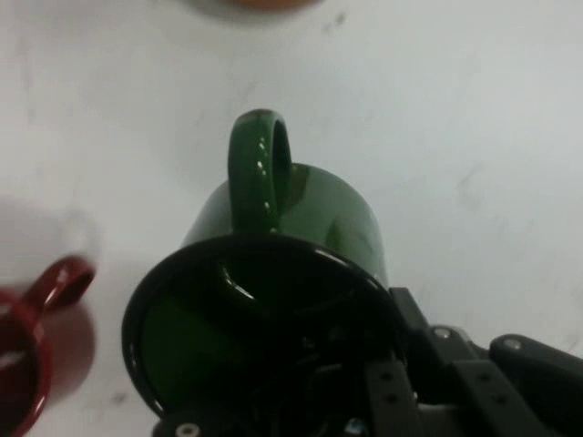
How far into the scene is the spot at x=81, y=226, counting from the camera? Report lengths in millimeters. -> Approx. 391 mm
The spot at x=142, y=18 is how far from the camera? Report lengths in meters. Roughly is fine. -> Approx. 0.40 m
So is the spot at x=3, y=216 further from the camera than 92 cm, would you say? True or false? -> False
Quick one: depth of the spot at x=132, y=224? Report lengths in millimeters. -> Approx. 391 mm
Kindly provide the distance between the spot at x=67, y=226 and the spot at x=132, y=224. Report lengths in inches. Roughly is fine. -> Approx. 2 in
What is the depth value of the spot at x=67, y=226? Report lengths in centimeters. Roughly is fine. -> Approx. 39 cm
